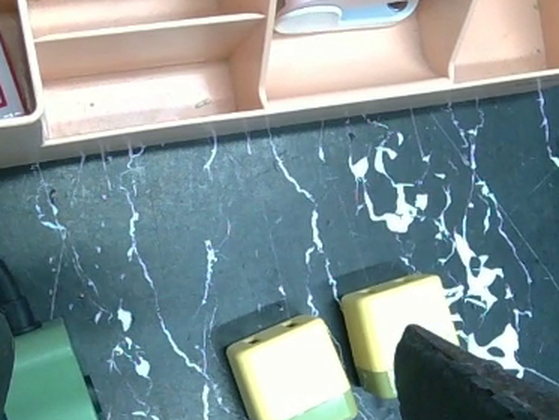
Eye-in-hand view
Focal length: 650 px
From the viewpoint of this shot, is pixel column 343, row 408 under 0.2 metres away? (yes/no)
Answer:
No
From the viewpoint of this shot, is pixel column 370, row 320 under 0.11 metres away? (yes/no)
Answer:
No
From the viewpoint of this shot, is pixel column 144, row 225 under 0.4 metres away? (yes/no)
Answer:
Yes
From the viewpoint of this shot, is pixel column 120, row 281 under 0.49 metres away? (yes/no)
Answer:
Yes
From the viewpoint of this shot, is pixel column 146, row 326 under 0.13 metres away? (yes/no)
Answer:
No
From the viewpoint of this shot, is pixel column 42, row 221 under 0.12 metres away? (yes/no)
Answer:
No
